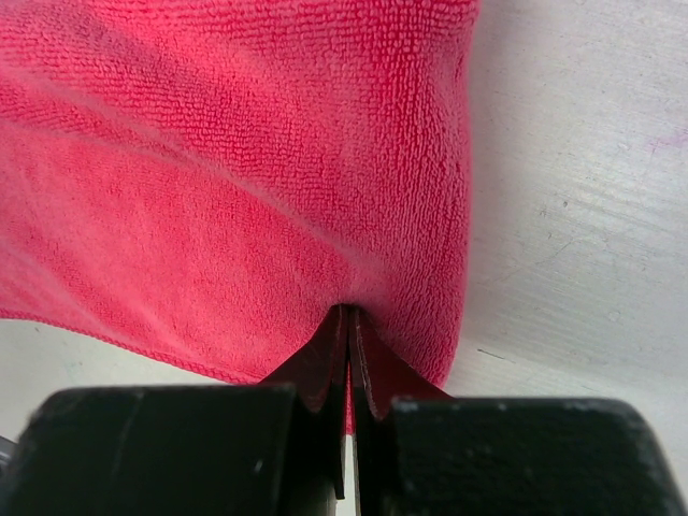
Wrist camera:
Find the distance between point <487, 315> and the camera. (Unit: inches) 5 in
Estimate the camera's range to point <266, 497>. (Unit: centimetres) 3 cm
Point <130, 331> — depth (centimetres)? 19 cm
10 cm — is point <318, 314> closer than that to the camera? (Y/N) N
